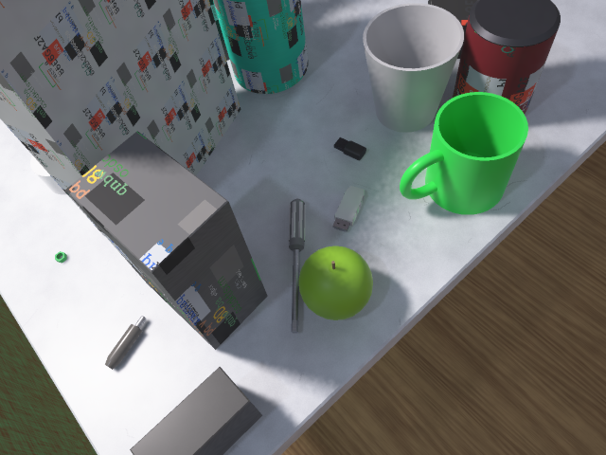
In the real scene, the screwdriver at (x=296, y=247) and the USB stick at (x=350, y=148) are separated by 123 mm, point to point.
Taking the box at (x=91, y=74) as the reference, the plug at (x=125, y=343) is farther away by 80 mm.
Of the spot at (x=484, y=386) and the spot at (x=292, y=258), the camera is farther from the spot at (x=484, y=386).
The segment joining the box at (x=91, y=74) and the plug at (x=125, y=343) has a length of 222 mm.
